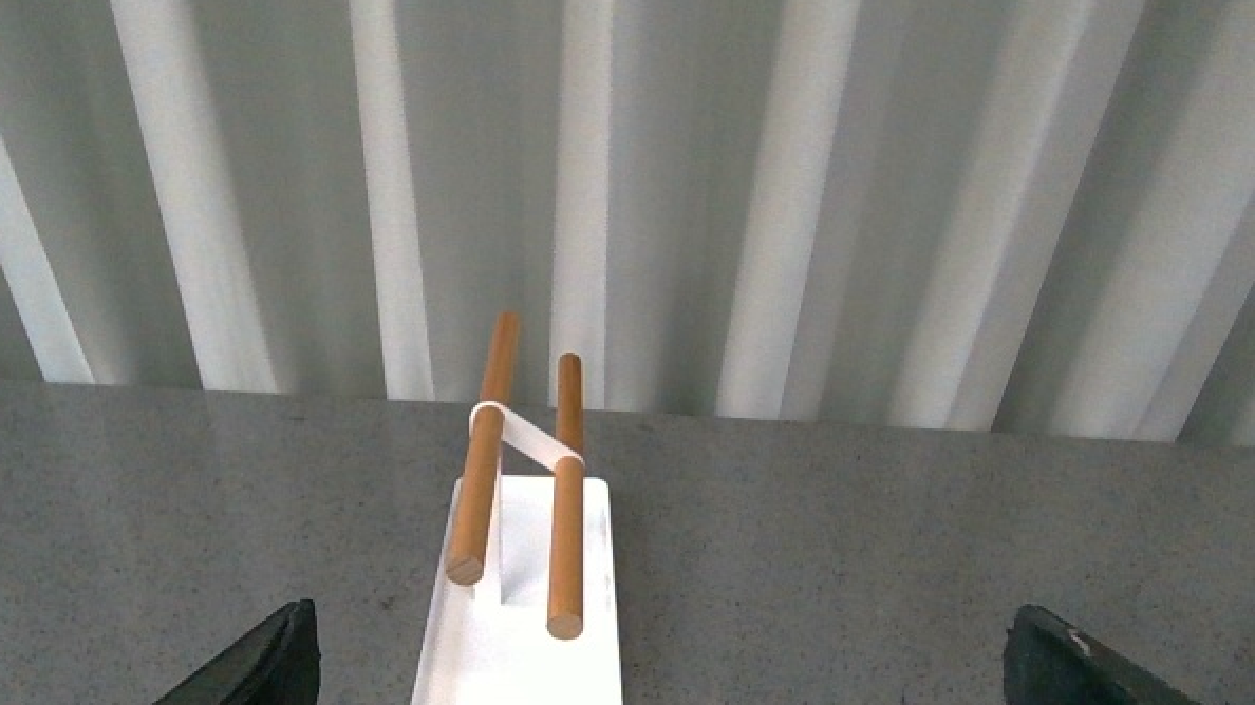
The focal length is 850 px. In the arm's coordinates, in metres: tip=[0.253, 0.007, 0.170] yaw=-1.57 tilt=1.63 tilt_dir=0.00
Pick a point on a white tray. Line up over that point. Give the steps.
White tray: at (518, 680)
Spot straight below the gripper: below the picture
Gap right in the picture ≈ -0.032 m
Gap up in the picture ≈ 0.265 m
Picture right, in the arm's axes = (cos(yaw), sin(yaw)) = (cos(-1.57), sin(-1.57)) = (0.001, -1.000)
Picture up, in the arm's axes = (-sin(yaw), cos(yaw)) = (1.000, 0.001)
Move = gap right * picture right + gap up * picture up = -0.032 * (0.001, -1.000) + 0.265 * (1.000, 0.001) = (0.265, 0.032) m
Goal = tip + move = (0.253, 0.007) + (0.265, 0.032) = (0.518, 0.039) m
Length of the move = sqrt(0.265^2 + 0.032^2) = 0.267 m
Lined up before moving (within 0.02 m)? 0.267 >= 0.02, so no
